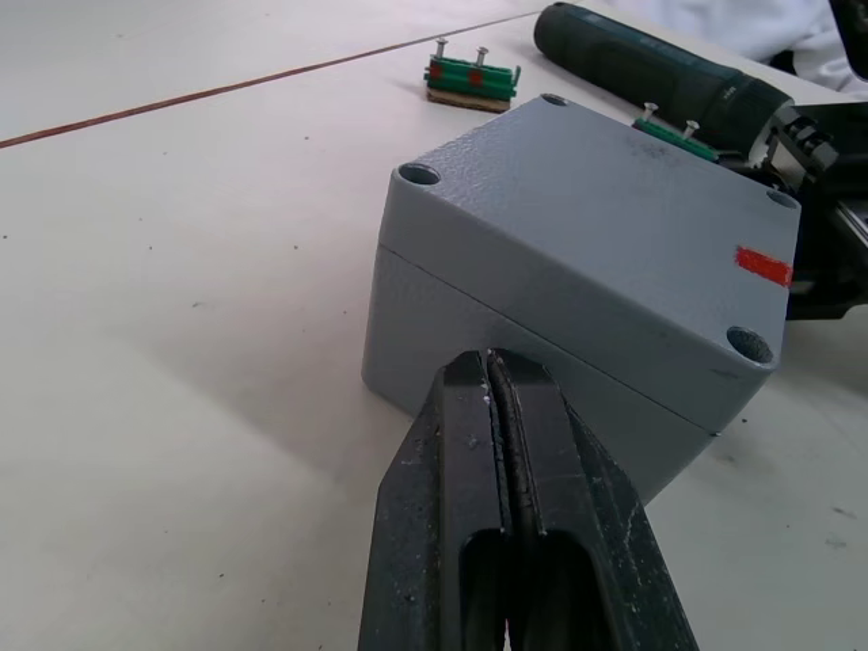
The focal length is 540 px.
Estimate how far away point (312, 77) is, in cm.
26.0
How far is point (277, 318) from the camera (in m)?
0.143
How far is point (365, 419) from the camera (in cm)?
12.6
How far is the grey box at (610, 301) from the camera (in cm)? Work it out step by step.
Real size ≈ 7.0 cm
Opposite edges: (385, 217), (775, 364)
Apparent size = √((775 - 385)² + (364 - 217)²) = 417 px
Distance from the camera = focal length × real size / apparent size = 540 × 7.0 / 417 = 9.1 cm
